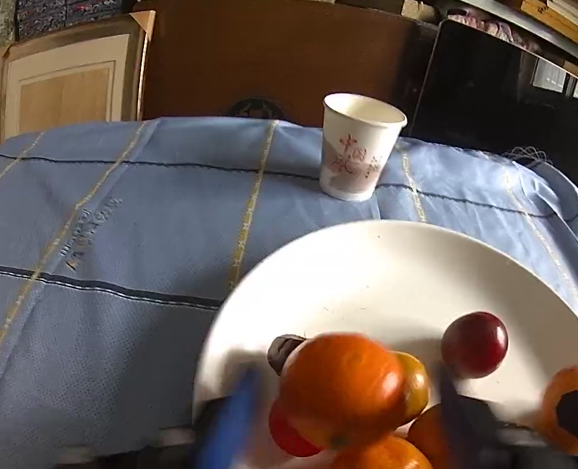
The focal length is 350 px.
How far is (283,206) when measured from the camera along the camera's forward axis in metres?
0.302

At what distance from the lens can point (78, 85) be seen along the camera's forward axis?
0.923m

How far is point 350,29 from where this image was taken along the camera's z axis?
3.065 feet

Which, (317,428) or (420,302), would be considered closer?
(317,428)

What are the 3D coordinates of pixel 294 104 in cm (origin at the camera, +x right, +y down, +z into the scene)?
(0.6, -42.1, 108.3)

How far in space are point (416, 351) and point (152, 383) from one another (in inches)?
6.06

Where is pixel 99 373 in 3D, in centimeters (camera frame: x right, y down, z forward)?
(-11.0, 7.2, 16.7)

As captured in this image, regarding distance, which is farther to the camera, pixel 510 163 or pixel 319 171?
pixel 510 163

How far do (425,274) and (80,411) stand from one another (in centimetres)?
23.6

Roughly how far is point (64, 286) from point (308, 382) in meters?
0.194

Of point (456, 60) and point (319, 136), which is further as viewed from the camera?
point (456, 60)

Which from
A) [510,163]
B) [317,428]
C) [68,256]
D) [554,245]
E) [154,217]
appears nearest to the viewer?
[317,428]

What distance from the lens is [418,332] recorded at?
0.203 metres

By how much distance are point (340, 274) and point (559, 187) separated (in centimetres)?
43.1

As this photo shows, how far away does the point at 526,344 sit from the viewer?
7.75 inches

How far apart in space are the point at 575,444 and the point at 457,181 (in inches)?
13.07

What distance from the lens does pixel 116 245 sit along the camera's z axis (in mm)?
244

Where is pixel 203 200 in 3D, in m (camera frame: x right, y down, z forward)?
(-0.074, -0.030, 0.296)

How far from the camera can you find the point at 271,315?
182 mm

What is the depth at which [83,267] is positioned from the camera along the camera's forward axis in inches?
8.82

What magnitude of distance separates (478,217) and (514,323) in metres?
0.153

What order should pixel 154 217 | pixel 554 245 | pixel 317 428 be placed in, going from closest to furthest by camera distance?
pixel 317 428, pixel 154 217, pixel 554 245

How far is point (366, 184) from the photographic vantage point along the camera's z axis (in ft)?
1.017
